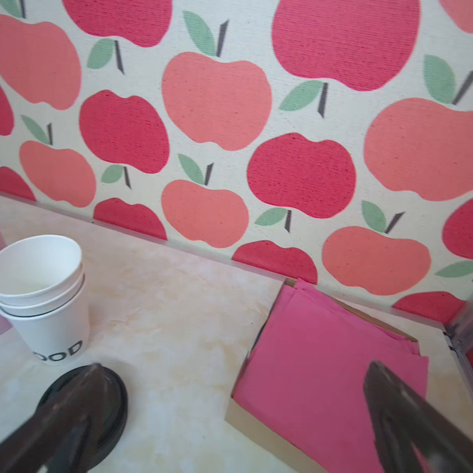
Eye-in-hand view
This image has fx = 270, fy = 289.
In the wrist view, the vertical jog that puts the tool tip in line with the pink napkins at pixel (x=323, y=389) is 226 mm down.
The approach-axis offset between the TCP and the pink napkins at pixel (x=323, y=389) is 141 mm.
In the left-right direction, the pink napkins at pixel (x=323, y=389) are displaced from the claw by 112 mm right.
